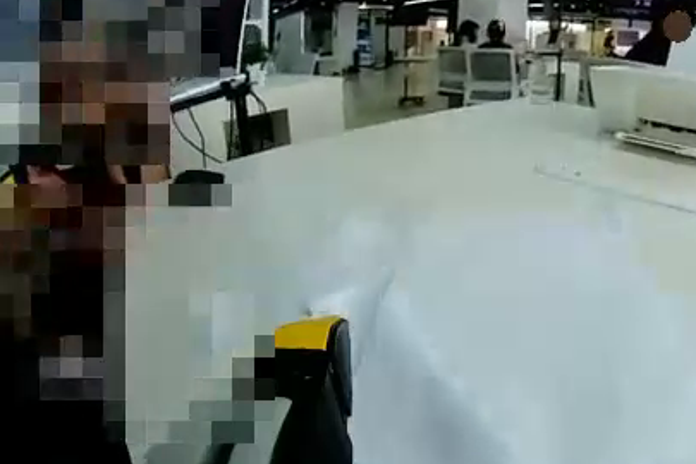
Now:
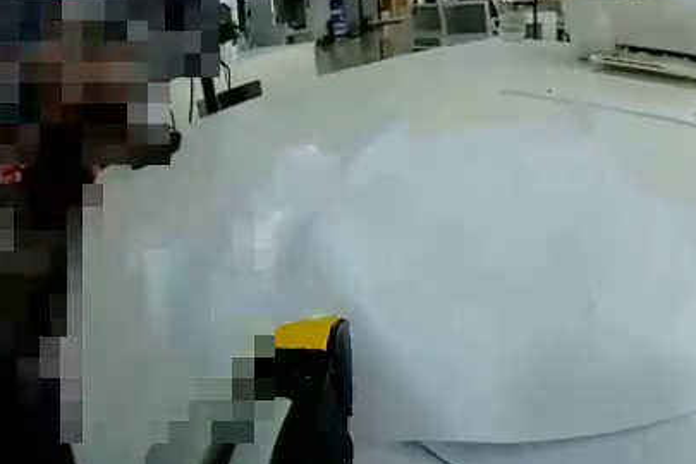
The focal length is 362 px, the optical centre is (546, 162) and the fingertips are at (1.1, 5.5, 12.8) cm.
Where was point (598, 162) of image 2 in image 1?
[614, 260]
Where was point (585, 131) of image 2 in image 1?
[604, 221]
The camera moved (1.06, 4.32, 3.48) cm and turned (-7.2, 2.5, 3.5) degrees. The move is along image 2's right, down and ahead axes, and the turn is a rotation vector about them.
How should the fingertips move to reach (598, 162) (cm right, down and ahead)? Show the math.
Match in image 1: (614, 260)
Lens distortion: too large to triangulate
Depth ≈ 27.3 cm
Right of the camera = (x − centre x) × depth / focal length = (598 − 546) × 27.3 / 362 = 3.9 cm
Down from the camera = (y − centre y) × depth / focal length = (162 − 162) × 27.3 / 362 = 0.0 cm
Offset = (right, down, depth) − fingertips = (3.9, 0.0, 27.3) − (1.1, 5.5, 12.8) = (2.8, -5.5, 14.5) cm
Would the fingertips close on that exact spot? no
